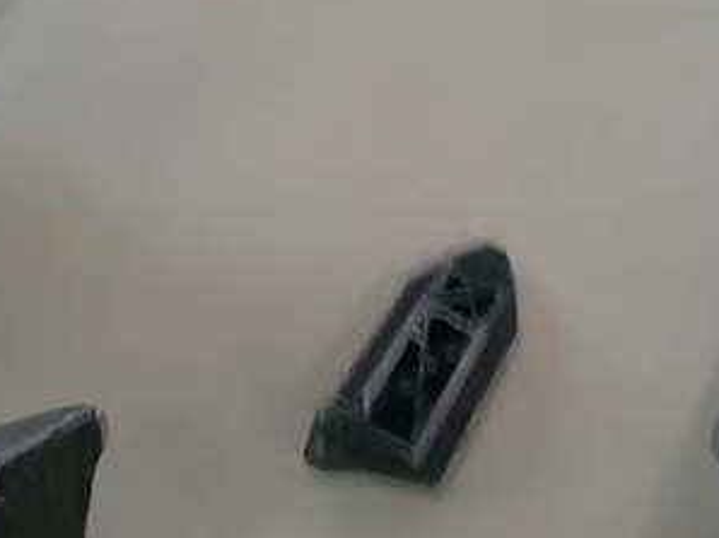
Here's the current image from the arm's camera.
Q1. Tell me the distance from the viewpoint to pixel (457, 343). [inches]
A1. About 7.7 inches.

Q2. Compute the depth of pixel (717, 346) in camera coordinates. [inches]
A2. 8.5 inches from the camera.

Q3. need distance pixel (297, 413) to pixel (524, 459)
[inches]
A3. That's roughly 1.9 inches.

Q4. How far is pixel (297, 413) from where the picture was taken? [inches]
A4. Looks like 7.8 inches.

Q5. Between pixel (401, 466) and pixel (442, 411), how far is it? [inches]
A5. They're about 0.5 inches apart.

